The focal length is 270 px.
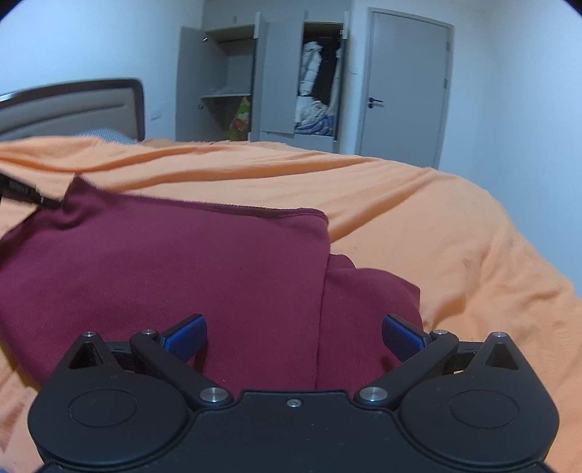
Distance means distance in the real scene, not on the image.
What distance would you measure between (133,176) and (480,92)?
116.63 inches

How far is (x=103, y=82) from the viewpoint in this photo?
4.574 ft

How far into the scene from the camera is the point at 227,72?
9.800 feet

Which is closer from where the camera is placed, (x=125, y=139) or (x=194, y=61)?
(x=125, y=139)

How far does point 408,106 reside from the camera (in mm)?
2257

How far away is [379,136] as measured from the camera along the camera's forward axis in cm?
250.1

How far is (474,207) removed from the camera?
467mm

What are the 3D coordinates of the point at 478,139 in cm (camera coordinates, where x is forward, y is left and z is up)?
(208.0, -181.3, 109.5)

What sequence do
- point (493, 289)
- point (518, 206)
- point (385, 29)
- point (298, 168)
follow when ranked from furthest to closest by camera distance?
1. point (385, 29)
2. point (518, 206)
3. point (298, 168)
4. point (493, 289)

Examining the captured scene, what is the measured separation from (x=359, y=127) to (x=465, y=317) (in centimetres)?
267.7

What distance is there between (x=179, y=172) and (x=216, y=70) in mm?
3219

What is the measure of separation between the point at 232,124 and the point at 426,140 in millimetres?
2172

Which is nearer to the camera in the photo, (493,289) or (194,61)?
(493,289)

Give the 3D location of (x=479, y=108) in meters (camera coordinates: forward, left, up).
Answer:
(1.989, -1.851, 1.421)

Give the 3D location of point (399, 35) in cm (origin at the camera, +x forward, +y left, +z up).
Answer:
(190.7, -102.4, 210.4)

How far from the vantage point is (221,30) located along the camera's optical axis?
229.0 centimetres

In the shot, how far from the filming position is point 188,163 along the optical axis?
0.587 m

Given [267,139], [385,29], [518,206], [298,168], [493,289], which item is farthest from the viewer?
[267,139]

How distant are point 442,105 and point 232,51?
264.1cm

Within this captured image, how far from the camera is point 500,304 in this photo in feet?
0.720

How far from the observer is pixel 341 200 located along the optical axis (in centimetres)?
44.7

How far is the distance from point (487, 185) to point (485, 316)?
7.854 ft

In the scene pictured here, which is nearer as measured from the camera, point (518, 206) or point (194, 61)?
point (518, 206)
